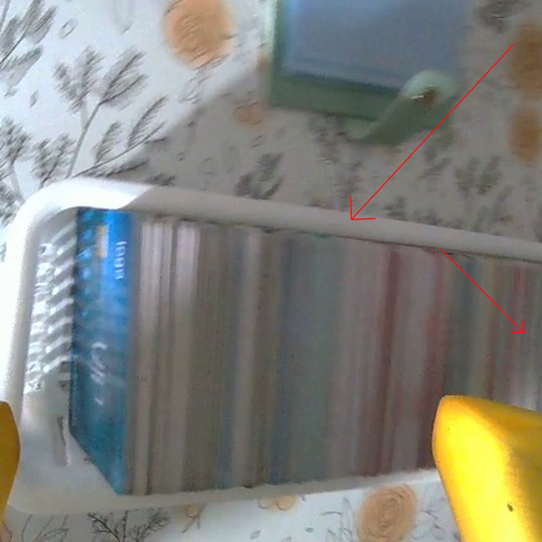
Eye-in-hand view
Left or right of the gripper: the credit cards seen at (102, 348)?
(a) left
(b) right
a
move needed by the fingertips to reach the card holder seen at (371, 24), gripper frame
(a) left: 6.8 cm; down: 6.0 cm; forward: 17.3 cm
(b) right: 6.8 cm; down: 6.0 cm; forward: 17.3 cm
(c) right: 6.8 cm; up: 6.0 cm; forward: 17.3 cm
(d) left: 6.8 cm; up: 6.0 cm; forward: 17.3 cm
c
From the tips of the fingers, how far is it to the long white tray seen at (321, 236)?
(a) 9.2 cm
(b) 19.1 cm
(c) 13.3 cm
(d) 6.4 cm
a
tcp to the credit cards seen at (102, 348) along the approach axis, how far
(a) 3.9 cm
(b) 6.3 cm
b
